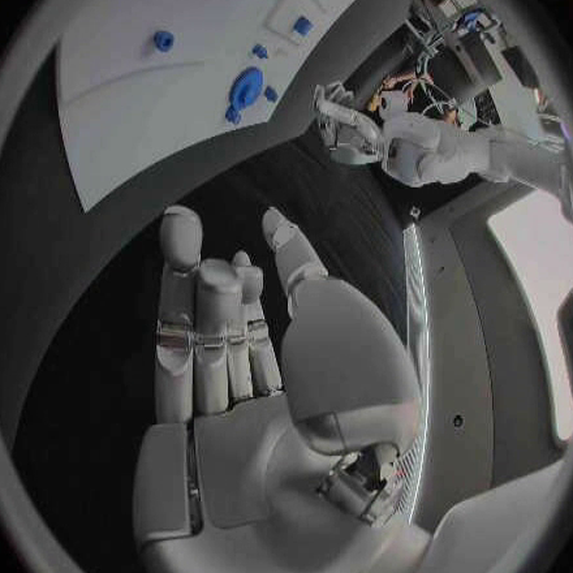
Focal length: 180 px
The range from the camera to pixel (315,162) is 1.31 meters.
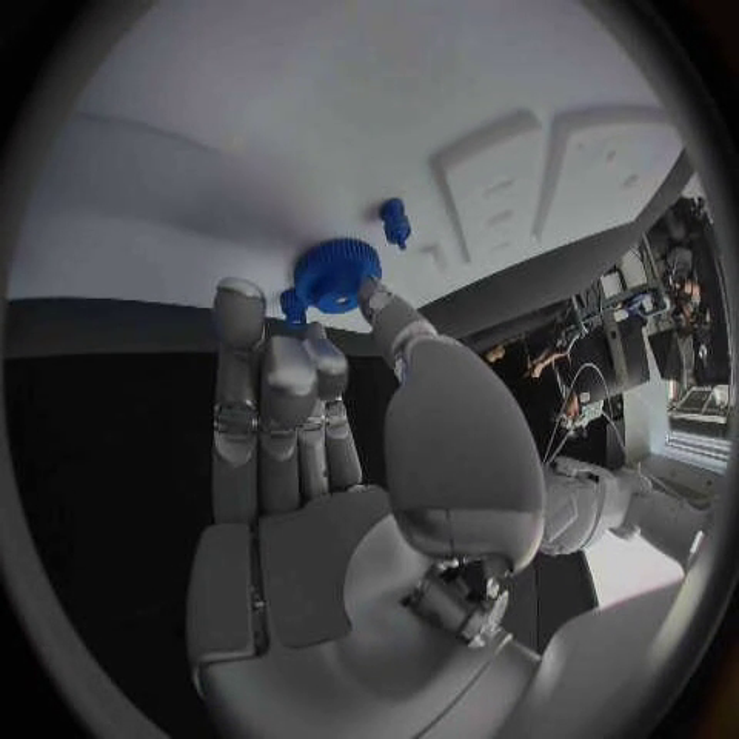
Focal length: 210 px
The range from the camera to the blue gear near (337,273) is 0.12 meters.
